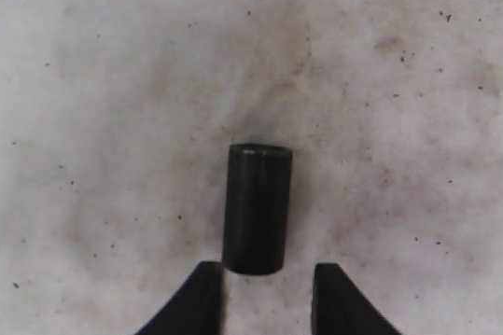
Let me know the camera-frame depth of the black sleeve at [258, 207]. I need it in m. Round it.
It's 0.12 m away.
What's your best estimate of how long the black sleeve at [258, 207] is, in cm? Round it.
It's about 4 cm long.
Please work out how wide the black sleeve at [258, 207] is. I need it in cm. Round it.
2 cm wide.
